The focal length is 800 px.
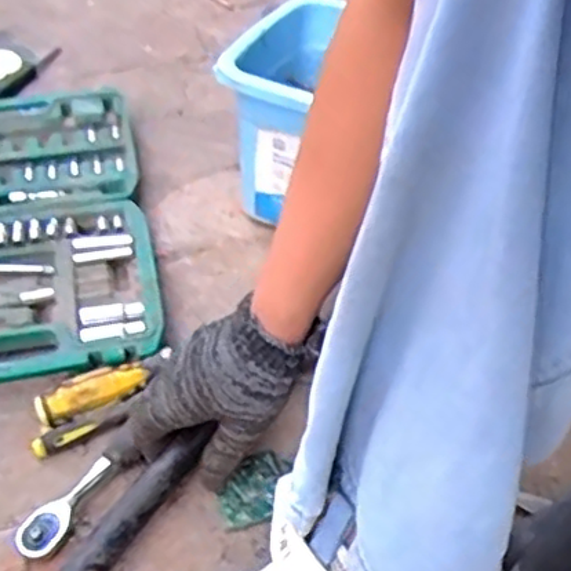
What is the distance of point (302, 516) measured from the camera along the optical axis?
41.2 cm

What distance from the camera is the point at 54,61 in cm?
99.9

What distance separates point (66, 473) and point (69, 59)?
607mm

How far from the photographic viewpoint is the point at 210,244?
2.470 feet

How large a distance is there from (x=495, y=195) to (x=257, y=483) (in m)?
0.36

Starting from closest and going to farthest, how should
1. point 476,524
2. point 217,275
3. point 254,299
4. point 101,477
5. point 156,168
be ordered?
1. point 476,524
2. point 254,299
3. point 101,477
4. point 217,275
5. point 156,168

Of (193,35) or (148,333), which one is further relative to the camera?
(193,35)

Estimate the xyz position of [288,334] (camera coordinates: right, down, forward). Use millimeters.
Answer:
(2, 30, 497)

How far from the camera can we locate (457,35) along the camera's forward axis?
0.25 m

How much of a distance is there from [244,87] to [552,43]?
44.1 centimetres

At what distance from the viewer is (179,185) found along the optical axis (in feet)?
2.68

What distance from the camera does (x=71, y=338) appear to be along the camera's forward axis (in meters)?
0.63

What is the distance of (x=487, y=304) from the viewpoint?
280 millimetres

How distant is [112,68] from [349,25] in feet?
2.10

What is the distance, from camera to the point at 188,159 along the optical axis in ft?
2.78

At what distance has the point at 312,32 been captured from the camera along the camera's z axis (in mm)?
769

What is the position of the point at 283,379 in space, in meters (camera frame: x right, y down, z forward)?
(-0.001, 0.060, 0.512)

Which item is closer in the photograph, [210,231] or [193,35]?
[210,231]

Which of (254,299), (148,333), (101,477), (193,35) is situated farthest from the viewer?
(193,35)

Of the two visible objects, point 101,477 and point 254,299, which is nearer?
point 254,299

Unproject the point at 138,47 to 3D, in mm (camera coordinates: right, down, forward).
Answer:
(-191, -310, 1028)

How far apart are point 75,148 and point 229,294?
0.821 feet

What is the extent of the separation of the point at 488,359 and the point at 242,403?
24.9 centimetres
